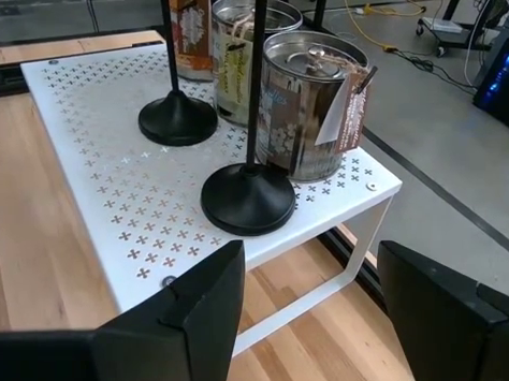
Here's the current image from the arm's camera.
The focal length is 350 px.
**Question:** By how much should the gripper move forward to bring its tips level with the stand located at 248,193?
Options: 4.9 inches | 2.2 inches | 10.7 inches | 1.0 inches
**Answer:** 4.9 inches

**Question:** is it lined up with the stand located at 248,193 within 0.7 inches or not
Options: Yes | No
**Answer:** No

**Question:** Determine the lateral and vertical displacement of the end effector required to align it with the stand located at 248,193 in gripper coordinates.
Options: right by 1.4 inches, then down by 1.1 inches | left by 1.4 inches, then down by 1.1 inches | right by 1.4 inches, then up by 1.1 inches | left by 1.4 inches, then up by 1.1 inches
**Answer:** left by 1.4 inches, then down by 1.1 inches

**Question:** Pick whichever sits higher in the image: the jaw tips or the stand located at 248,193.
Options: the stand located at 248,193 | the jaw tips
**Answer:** the stand located at 248,193

